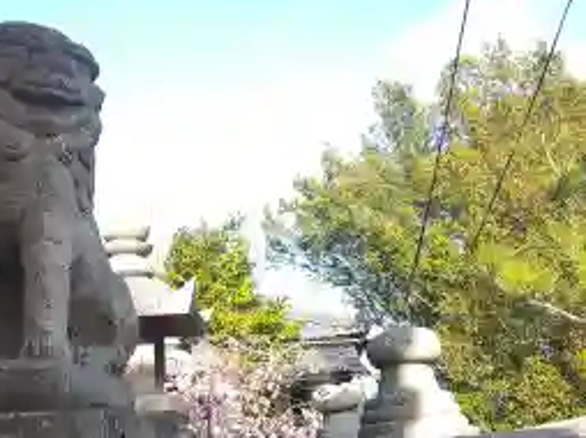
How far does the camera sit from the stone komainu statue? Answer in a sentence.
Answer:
The camera depth at the stone komainu statue is 3.32 m.
